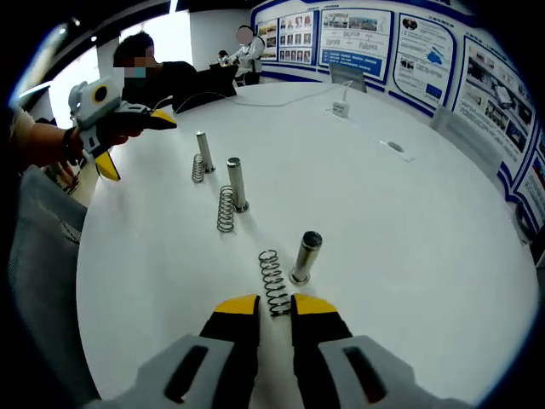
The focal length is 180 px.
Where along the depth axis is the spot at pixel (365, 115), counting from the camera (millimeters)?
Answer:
Around 437 mm.
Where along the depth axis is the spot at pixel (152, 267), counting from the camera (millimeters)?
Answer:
Around 134 mm.
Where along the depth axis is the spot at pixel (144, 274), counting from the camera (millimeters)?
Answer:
Around 128 mm.
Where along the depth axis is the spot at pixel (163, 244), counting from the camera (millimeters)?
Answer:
Around 151 mm.
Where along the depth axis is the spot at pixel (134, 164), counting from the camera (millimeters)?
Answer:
Around 253 mm.
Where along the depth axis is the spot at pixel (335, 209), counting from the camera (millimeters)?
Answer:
Around 186 mm.
